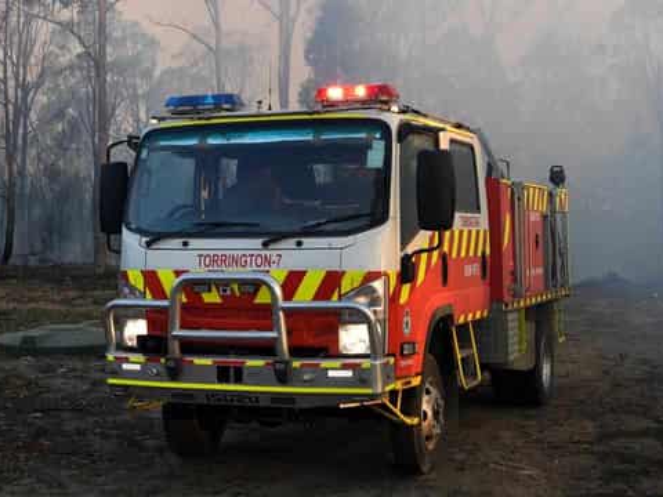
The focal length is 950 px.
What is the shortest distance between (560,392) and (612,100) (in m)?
65.0

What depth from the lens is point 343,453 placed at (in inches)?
319

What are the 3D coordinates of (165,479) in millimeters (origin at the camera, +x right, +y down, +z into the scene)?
(-1259, 1750, 7119)

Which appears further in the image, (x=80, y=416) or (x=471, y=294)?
(x=80, y=416)

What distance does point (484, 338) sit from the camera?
8.81 m

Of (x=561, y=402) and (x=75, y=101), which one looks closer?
(x=561, y=402)

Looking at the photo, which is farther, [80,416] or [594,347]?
[594,347]

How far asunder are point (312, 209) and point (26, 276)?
90.8ft

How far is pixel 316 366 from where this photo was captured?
6.16 m

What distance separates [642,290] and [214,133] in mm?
29703

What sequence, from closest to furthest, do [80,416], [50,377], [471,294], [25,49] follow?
[471,294] < [80,416] < [50,377] < [25,49]

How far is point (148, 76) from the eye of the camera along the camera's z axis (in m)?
63.1

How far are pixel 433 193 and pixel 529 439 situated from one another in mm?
3349

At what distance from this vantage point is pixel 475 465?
7.63 m

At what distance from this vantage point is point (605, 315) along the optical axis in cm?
2369

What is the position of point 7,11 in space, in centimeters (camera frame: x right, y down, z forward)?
(-1178, -862, 3402)

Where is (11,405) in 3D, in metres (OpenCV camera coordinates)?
(-3.44, 1.69, 10.05)

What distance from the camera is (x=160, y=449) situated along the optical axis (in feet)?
26.9

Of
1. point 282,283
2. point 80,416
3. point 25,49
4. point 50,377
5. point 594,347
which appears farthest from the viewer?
point 25,49

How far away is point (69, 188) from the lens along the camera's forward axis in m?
74.6

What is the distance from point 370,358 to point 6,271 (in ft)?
99.9

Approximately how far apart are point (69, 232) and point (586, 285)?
52824 mm

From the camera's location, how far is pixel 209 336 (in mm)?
6354
